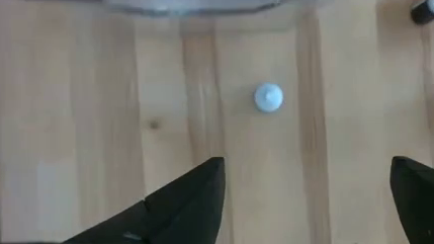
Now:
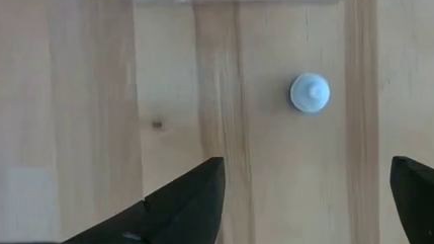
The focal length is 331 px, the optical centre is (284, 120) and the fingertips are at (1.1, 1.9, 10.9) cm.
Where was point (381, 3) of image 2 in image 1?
[323, 30]
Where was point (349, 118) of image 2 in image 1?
[301, 116]
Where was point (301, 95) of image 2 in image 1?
[262, 99]
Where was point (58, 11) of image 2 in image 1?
[76, 44]
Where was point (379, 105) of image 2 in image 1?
[325, 105]
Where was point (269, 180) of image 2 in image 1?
[242, 167]
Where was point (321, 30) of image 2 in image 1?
[277, 51]
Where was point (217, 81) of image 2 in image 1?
[200, 92]
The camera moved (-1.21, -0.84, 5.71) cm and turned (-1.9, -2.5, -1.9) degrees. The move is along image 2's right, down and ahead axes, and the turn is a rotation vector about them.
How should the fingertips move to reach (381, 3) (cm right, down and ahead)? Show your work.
In image 1: (323, 30)
Lens distortion: small
Without the rotation = (323, 30) rotated by (1.9, 2.5, 1.9) degrees = (341, 19)
Shift in x = 341 - 381 = -40 px
Pixels from centre = 341 - 284 = 57 px
Depth = (focal length * move right - pixels from centre * move ahead) / shift = (331 * (-1.21) - 57 * 5.71) / (-40) = (-400.51 - 325.47) / (-40) = -725.98 / (-40) = 18.1 cm
Right of the camera = (x - centre x) * depth / focal length = (381 - 284) * 18.1 / 331 = 5.3 cm
Down from the camera = (y - centre y) * depth / focal length = (3 - 120) * 18.1 / 331 = -6.4 cm
Offset = (right, down, depth) - fingertips = (5.3, -6.4, 18.1) - (1.1, 1.9, 10.9) = (4.2, -8.3, 7.2) cm
Between the fingers? no
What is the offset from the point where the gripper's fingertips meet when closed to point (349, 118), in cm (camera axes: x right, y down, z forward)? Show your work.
In image 1: (301, 116)
Lens distortion: small
Without the rotation = (301, 116) rotated by (1.9, 2.5, 1.9) degrees = (316, 106)
Shift in x = 316 - 349 = -33 px
Pixels from centre = 316 - 284 = 32 px
Depth = (focal length * move right - pixels from centre * move ahead) / shift = (331 * (-1.21) - 32 * 5.71) / (-33) = (-400.51 - 182.72) / (-33) = -583.23 / (-33) = 17.7 cm
Right of the camera = (x - centre x) * depth / focal length = (349 - 284) * 17.7 / 331 = 3.5 cm
Down from the camera = (y - centre y) * depth / focal length = (118 - 120) * 17.7 / 331 = -0.1 cm
Offset = (right, down, depth) - fingertips = (3.5, -0.1, 17.7) - (1.1, 1.9, 10.9) = (2.4, -2.0, 6.8) cm
Between the fingers? no
